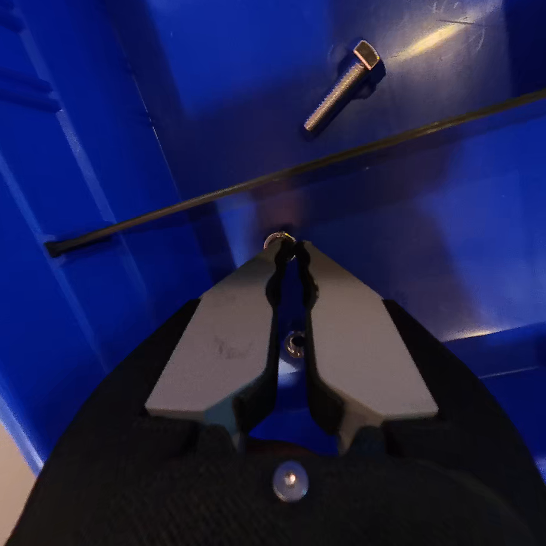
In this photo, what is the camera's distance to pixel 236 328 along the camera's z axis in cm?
8.6

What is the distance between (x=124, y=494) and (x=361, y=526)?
3.7 cm

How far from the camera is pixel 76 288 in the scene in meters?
0.095

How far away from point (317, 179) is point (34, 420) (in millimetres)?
131

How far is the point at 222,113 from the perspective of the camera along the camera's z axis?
0.141 meters

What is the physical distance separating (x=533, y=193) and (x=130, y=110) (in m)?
0.185

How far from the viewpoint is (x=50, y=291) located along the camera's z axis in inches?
3.49

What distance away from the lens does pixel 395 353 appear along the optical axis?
75 millimetres

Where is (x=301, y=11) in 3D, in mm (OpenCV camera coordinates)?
(13, -110, 125)

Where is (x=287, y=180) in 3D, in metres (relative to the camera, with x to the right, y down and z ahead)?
(0.008, -0.045, 0.145)

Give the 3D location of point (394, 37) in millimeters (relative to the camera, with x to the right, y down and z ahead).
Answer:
(52, -99, 122)

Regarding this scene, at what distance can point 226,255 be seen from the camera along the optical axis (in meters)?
0.162

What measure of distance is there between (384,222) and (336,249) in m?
0.027

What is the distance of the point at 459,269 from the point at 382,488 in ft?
0.428

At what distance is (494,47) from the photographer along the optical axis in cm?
11.8

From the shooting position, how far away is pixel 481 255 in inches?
5.58

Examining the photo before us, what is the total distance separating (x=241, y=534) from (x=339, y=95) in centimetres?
14.0

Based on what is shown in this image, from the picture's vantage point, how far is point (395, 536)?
43 mm
